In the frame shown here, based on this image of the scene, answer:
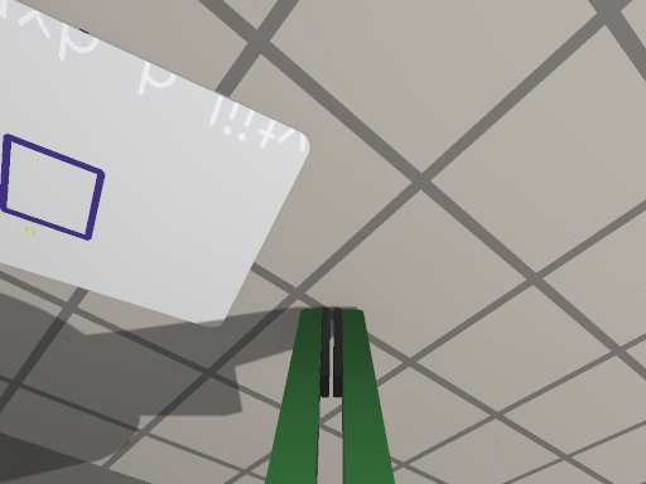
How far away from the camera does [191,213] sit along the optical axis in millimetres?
84

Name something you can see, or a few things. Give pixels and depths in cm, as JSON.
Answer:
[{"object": "card", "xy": [131, 172], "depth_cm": 7.9}]

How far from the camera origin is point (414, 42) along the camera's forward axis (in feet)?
0.220

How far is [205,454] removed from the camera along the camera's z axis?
139mm

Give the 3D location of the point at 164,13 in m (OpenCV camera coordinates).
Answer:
(-0.024, -0.034, 0.065)

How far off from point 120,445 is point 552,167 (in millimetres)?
143

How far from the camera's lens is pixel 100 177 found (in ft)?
0.261

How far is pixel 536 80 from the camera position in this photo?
71mm

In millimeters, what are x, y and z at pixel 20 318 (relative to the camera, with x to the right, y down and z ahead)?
(-72, 18, 102)

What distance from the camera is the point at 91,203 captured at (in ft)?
0.272

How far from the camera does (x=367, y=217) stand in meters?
0.086

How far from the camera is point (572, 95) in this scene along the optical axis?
0.236ft
